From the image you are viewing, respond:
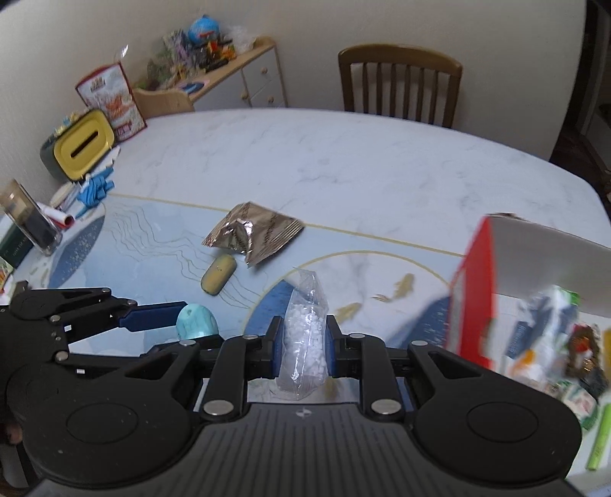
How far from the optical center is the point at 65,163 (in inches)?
19.31

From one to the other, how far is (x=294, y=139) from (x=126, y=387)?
1.615 feet

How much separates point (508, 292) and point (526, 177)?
0.841ft

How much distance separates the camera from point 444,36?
72.5cm

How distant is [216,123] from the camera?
0.581 metres

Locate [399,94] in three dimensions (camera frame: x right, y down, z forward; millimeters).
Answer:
(373, -620, 933)

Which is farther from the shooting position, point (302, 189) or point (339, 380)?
point (302, 189)

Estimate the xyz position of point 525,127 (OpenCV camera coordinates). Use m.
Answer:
(0.956, -0.546, 0.856)

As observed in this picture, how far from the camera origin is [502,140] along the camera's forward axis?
3.151ft

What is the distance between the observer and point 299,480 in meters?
0.037

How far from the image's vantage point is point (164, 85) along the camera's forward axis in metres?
0.755

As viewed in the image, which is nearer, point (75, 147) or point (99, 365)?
point (99, 365)

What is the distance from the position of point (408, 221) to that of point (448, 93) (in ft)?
2.636

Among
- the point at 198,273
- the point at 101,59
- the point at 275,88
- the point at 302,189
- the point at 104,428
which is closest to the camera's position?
the point at 104,428

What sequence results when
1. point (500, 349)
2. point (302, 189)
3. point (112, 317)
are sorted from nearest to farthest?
1. point (112, 317)
2. point (500, 349)
3. point (302, 189)

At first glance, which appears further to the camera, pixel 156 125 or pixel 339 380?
pixel 156 125

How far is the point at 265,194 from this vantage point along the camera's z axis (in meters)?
0.408

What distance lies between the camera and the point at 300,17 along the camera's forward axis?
2.758ft

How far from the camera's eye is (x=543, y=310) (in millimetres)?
207

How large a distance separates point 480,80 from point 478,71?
41 mm

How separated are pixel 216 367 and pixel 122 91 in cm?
79.7

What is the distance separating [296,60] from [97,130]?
854mm

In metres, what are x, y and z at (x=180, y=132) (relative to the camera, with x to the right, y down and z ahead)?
(-0.292, -0.292, 0.593)
